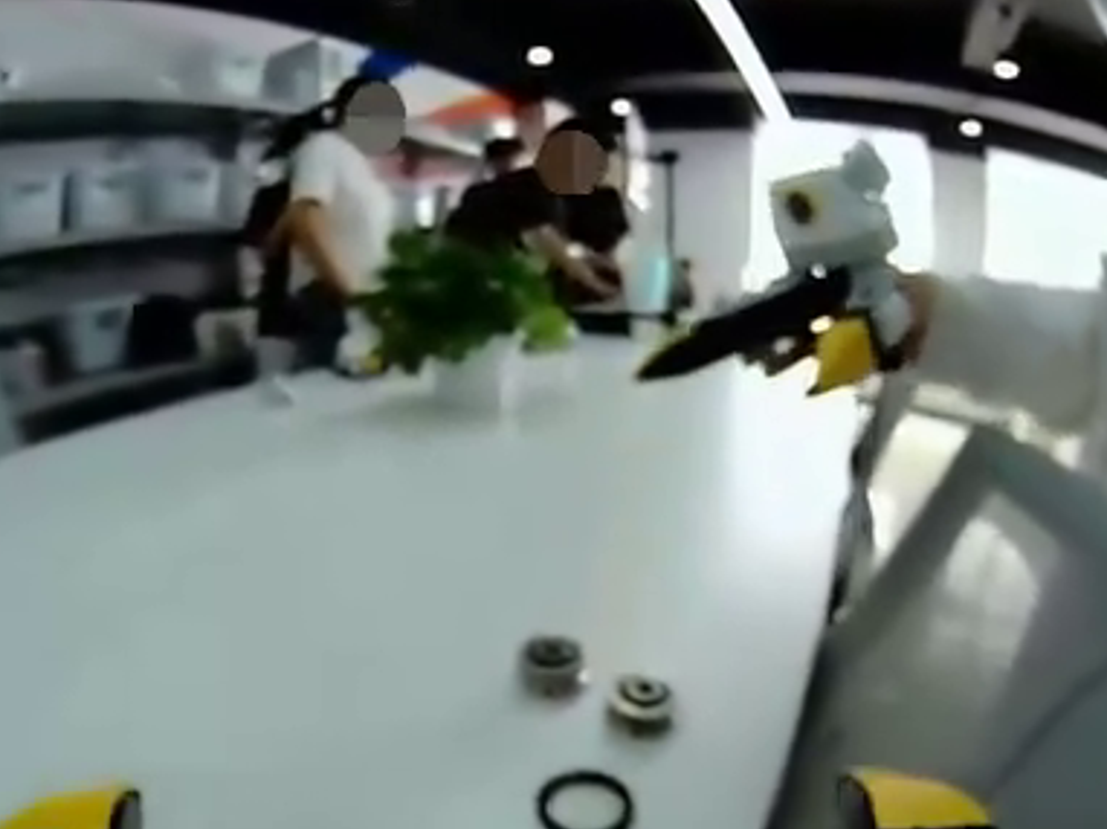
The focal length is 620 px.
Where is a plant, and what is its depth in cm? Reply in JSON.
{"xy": [447, 300], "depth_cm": 91.0}
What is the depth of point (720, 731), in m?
0.315
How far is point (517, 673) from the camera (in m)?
0.373
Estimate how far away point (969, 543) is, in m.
0.274
